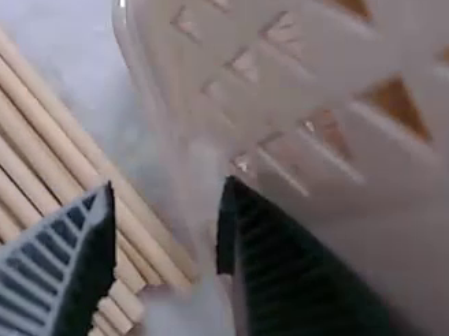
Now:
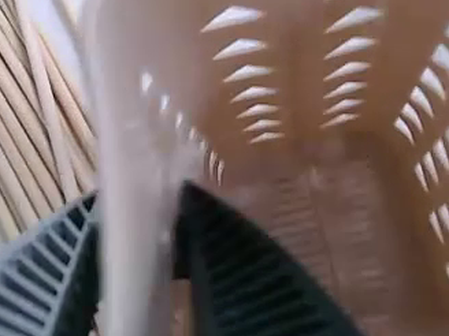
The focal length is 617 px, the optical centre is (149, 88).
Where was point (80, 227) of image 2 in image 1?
on the gripper
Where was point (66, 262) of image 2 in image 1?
on the gripper
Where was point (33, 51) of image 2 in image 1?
out of view
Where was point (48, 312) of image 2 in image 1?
on the gripper
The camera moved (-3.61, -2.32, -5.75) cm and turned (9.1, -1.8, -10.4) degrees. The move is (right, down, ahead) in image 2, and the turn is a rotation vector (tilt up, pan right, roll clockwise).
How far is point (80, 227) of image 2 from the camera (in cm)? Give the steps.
Match in image 1: it moves with the camera, so can't triangulate
Depth ≈ 12.0 cm
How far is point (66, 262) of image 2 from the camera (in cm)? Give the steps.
Match in image 1: it moves with the camera, so can't triangulate
Depth ≈ 10.9 cm
